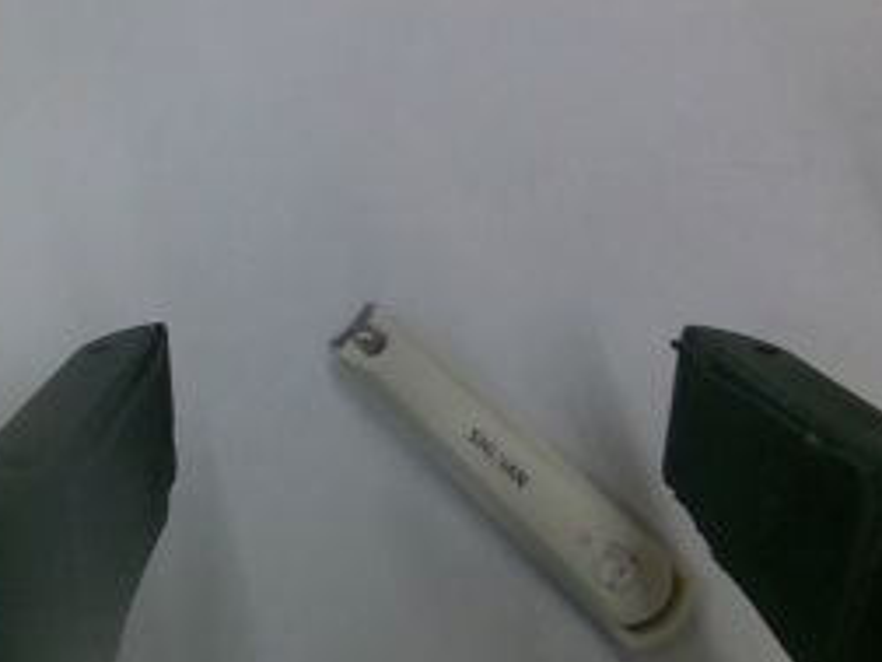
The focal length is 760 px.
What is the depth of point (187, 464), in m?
0.14
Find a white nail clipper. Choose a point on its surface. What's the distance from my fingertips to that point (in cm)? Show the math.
Where the fingertips would meet: pixel (412, 369), depth ~ 11.2 cm
White nail clipper: pixel (614, 565), depth ~ 12.0 cm
Ahead = object depth - fingertip depth = 12.0 - 11.2 = 0.8 cm
Right of the fingertips ~ 3.3 cm
Down from the fingertips ~ 3.2 cm
Total distance = sqrt(ahead**2 + right**2 + down**2) = sqrt(0.8**2 + 3.3**2 + 3.2**2) = 4.7 cm
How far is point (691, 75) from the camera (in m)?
0.14
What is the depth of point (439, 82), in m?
0.15
